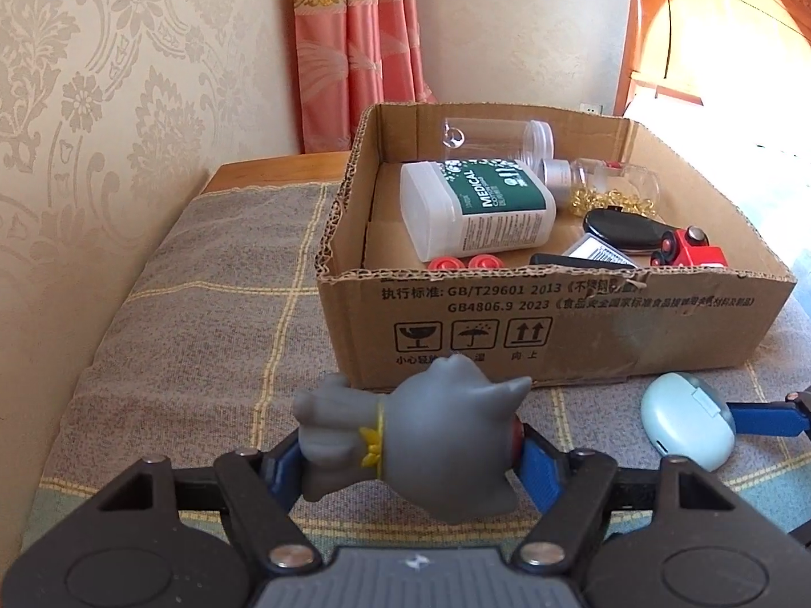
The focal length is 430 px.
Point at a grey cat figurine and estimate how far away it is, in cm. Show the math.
Pixel: (422, 441)
Edge pixels: (296, 420), (513, 446)
Apparent size = √((513 − 296)² + (446 − 420)²) = 219 px
Real size ≈ 6.4 cm
Depth = focal length × real size / apparent size = 430 × 6.4 / 219 = 12.6 cm
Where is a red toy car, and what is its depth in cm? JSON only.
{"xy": [690, 249], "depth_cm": 19.7}
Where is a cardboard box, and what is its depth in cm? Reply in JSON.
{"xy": [559, 318], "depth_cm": 17.5}
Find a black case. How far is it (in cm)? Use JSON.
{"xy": [622, 229], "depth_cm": 26.0}
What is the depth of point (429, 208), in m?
0.222
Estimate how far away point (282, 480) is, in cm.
10.1
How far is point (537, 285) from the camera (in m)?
0.161
